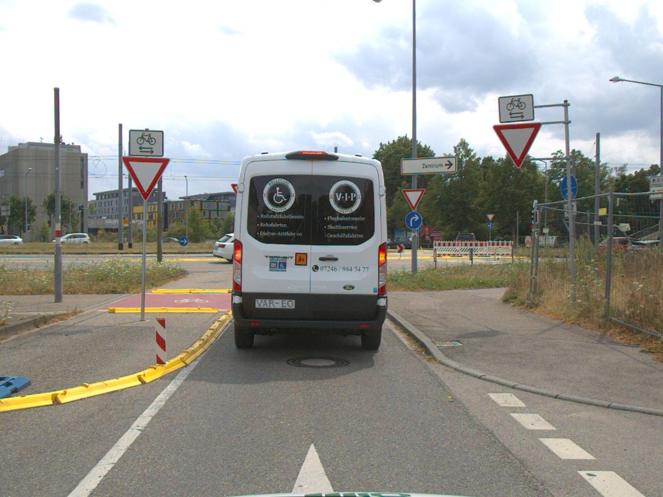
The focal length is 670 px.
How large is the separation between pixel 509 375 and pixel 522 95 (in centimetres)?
609

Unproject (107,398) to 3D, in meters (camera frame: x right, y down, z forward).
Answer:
(-2.08, 1.33, 6.18)

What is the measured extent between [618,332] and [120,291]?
40.3 feet

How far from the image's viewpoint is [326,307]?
7900 millimetres

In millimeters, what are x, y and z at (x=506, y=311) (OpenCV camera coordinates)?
(3262, 1124, 12507)

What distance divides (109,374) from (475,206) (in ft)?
246

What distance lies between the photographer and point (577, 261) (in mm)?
12734

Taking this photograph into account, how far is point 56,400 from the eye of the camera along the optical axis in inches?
236

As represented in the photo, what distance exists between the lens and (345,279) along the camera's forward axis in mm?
7954

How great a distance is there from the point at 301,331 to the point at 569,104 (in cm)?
622

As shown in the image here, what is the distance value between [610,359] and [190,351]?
5.06m

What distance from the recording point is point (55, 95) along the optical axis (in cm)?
1495

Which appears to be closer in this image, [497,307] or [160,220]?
[497,307]

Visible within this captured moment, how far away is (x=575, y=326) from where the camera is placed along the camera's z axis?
10317mm

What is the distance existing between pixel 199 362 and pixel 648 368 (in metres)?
5.13

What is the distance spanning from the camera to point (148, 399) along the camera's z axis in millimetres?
6756

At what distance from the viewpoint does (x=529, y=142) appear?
11625 mm

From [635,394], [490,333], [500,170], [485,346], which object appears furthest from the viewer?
[500,170]

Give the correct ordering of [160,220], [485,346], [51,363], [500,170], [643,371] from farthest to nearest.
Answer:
[500,170] > [160,220] > [485,346] > [51,363] > [643,371]

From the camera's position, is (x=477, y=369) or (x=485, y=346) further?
(x=485, y=346)

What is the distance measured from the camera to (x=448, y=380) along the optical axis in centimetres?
721

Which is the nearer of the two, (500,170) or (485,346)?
(485,346)

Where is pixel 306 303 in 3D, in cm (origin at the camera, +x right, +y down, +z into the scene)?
(-30, 63, 801)
